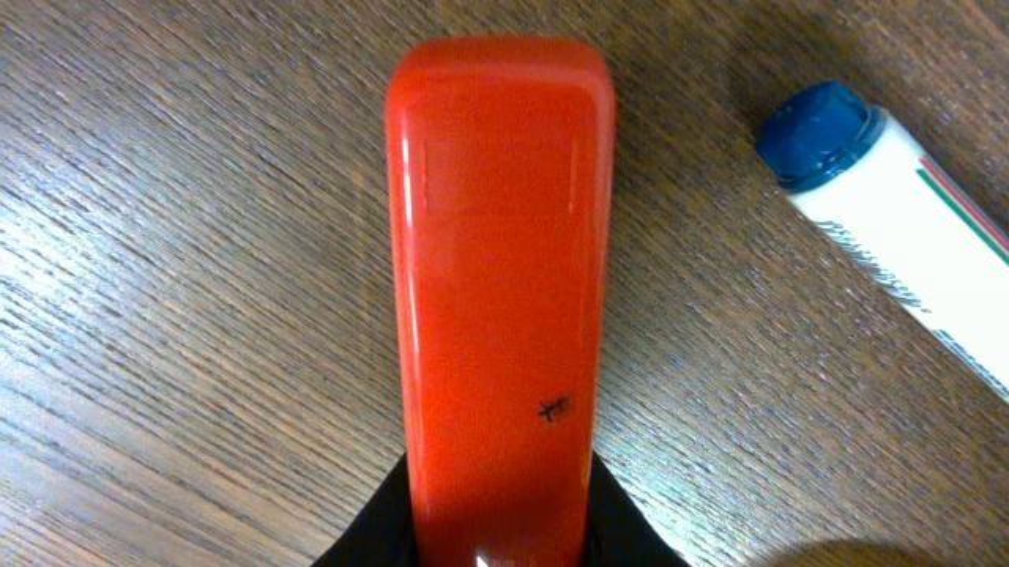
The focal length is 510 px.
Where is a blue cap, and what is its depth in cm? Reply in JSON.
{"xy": [822, 131], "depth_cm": 6.8}
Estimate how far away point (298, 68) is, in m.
0.08
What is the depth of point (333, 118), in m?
0.08
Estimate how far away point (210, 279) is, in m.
0.09
